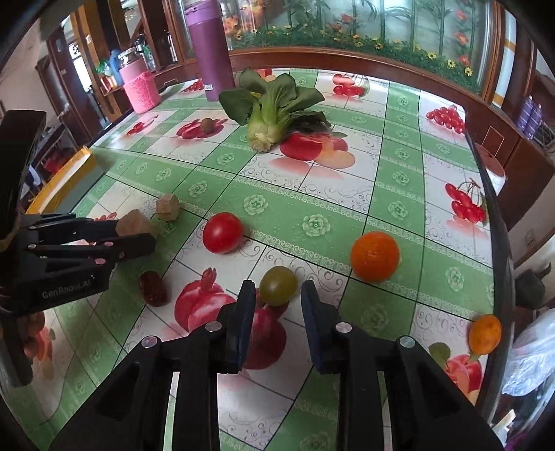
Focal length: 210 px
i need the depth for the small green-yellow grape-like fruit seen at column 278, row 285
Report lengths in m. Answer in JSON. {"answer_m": 0.131}
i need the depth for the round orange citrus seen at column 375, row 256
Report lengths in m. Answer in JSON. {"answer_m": 0.123}
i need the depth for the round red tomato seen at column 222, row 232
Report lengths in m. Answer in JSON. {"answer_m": 0.149}
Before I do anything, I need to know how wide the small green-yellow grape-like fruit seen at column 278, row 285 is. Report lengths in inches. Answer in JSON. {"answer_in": 0.9}
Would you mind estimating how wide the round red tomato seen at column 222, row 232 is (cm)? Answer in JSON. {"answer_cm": 3.3}
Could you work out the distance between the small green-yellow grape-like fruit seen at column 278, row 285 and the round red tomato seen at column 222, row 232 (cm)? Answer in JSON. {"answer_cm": 5.5}
